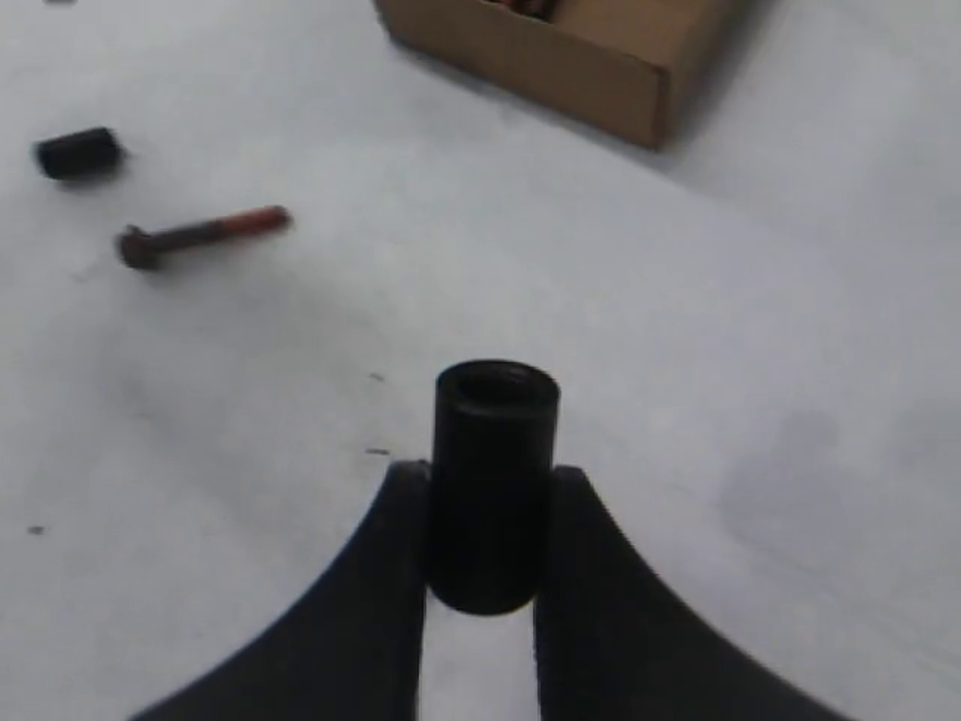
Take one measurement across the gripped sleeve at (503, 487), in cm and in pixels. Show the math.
Actual size ≈ 1.8 cm
Edge pixels: (430, 483), (549, 491)
Apparent size = √((549 - 430)² + (491 - 483)²) = 119 px
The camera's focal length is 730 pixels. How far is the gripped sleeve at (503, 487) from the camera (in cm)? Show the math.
Depth = focal length · actual size / apparent size = 730 · 1.8 / 119 = 11.0 cm
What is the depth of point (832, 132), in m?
0.316
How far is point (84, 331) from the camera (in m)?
0.323
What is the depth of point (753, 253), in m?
0.300
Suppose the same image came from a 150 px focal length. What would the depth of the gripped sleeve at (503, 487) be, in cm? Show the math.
Depth = focal length · actual size / apparent size = 150 · 1.8 / 119 = 2.3 cm
